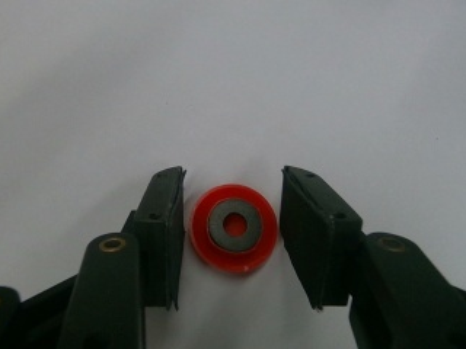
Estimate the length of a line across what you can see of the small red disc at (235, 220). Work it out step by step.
Actual span ~ 2.8 cm
Edges: (220, 267), (247, 187)
Span in the image = sqrt((247 - 220)**2 + (267 - 187)**2) = 84 px
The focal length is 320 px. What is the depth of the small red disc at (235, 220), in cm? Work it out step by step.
Distance = focal length * actual span / span in the image = 320 * 2.8 / 84 = 10.7 cm
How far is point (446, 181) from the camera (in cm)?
12.2
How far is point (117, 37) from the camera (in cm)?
13.9
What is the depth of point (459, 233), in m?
0.114
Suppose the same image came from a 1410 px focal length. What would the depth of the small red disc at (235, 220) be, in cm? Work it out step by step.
Distance = focal length * actual span / span in the image = 1410 * 2.8 / 84 = 47.0 cm
